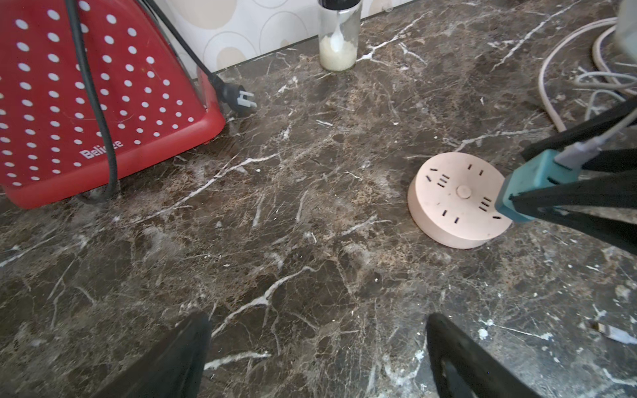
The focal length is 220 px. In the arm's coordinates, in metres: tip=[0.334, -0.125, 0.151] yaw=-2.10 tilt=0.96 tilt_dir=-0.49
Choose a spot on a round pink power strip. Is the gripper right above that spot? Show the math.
Round pink power strip: at (456, 184)
Where the gripper would land: (325, 325)
Gap right in the image ≈ 0.148 m
Gap up in the image ≈ 0.128 m
Image right, in the arm's axes = (cos(yaw), sin(yaw)) = (cos(-2.10), sin(-2.10)) = (-0.505, -0.863)
Image up, in the arm's axes = (-sin(yaw), cos(yaw)) = (0.863, -0.505)
Move = gap right × image right + gap up × image up = 0.148 × (-0.505, -0.863) + 0.128 × (0.863, -0.505) = (0.036, -0.192) m
Target = tip + move = (0.334, -0.125) + (0.036, -0.192) = (0.370, -0.317) m
Distance to move = √(0.036² + (-0.192)²) = 0.195 m
Lined up (within 0.02 m)? 0.195 ≥ 0.02, so no
